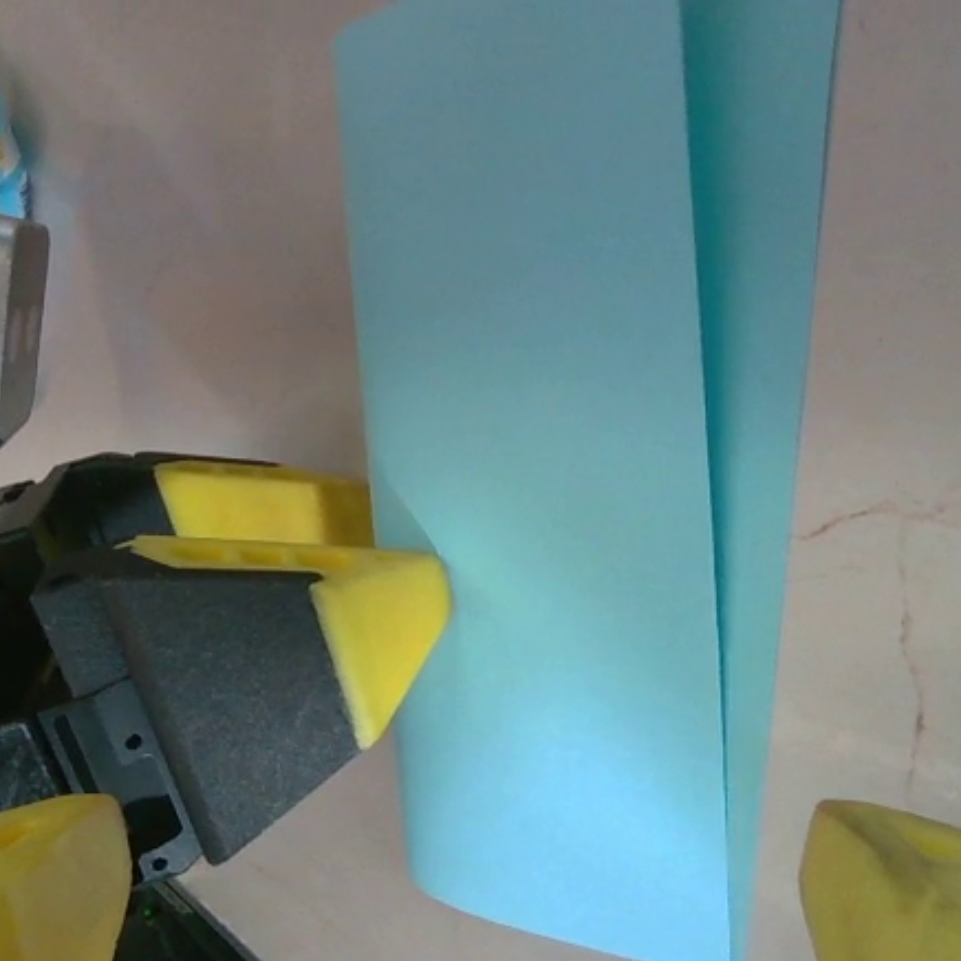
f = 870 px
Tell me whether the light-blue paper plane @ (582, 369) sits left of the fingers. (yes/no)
No

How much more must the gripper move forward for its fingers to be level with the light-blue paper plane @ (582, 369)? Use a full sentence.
Along the gripper's pointing direction, the light-blue paper plane @ (582, 369) lies ahead of the fingertips by 0.09 metres.

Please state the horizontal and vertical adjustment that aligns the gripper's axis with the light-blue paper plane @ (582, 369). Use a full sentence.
The in-plane displacement from the gripper axis to the light-blue paper plane @ (582, 369) amounts to 0.02 metres to the right and 0.03 metres up.

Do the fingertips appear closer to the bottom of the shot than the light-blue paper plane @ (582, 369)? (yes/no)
Yes.

